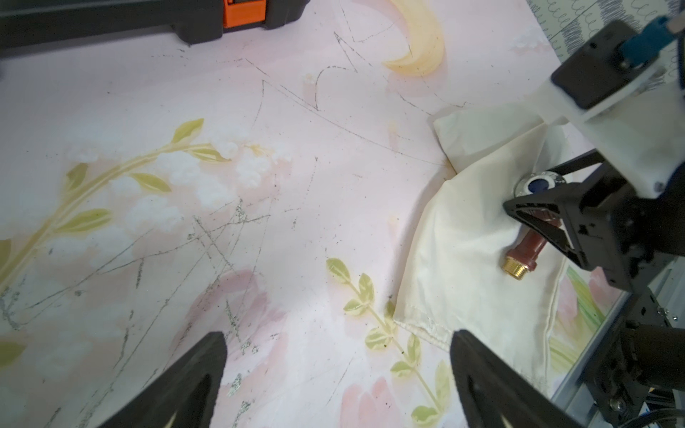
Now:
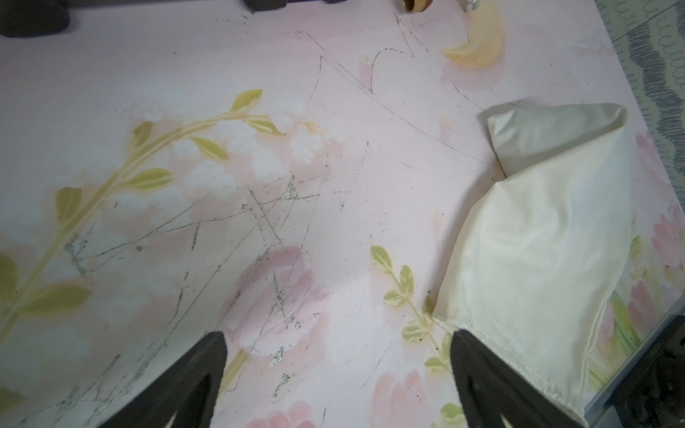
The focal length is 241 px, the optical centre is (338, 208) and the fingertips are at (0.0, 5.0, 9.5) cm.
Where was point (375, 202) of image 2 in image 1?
[328, 215]
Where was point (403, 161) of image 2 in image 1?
[353, 172]
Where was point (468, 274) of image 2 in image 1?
[424, 273]
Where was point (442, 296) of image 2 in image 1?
[400, 298]
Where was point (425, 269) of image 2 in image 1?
[384, 275]
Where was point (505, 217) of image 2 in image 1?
[456, 213]
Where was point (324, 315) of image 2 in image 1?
[282, 335]
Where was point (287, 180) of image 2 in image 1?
[235, 205]
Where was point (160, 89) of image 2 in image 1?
[94, 129]
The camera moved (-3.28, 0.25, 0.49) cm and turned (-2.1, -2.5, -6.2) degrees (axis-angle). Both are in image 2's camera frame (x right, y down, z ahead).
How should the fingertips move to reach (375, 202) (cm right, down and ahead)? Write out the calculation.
Same point in image 1: (328, 215)
Lens distortion: small
With the camera's turn undone = (328, 215) rotated by (2.1, 2.5, 6.2) degrees = (338, 206)
Shift in x = 338 − 375 = -37 px
Pixels from centre = 338 − 338 = 0 px
Depth = (focal length × move right − pixels from centre × move ahead) / shift = (241 × (-3.28) − 0 × 0.49) / (-37) = (-790.48 − 0) / (-37) = -790.48 / (-37) = 21.4 cm
Right of the camera = (x − centre x) × depth / focal length = (375 − 338) × 21.4 / 241 = 3.3 cm
Down from the camera = (y − centre y) × depth / focal length = (202 − 208) × 21.4 / 241 = -0.5 cm
From the fingertips = (right, down, depth) − fingertips = (3.3, -0.5, 21.4) − (0.0, 5.0, 9.5) = (3.3, -5.5, 11.9) cm
Is that point where the fingertips would close? no
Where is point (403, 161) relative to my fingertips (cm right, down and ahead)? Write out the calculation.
Same point in image 1: (353, 172)
Lens distortion: small
With the camera's turn undone = (353, 172) rotated by (2.1, 2.5, 6.2) degrees = (368, 165)
Shift in x = 368 − 403 = -35 px
Pixels from centre = 368 − 338 = 30 px
Depth = (focal length × move right − pixels from centre × move ahead) / shift = (241 × (-3.28) − 30 × 0.49) / (-35) = (-790.48 − 14.7) / (-35) = -805.18 / (-35) = 23.0 cm
Right of the camera ≈ 6.2 cm
Down from the camera ≈ -4.3 cm
From the fingertips = (right, down, depth) − fingertips = (6.2, -4.3, 23.0) − (0.0, 5.0, 9.5) = (6.2, -9.3, 13.5) cm
Is that point where the fingertips would close? no
